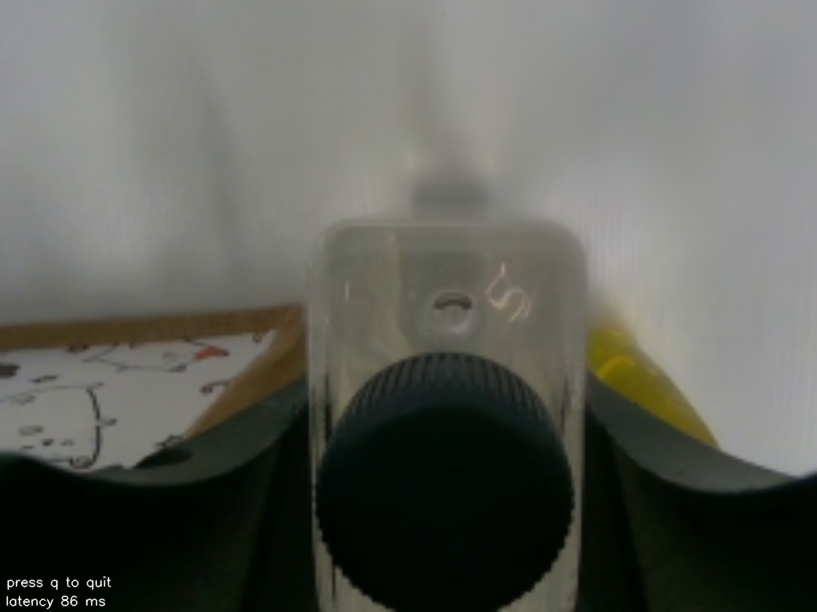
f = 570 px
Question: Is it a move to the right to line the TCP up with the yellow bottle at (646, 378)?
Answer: Yes.

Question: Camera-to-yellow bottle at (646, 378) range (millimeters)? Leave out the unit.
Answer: 227

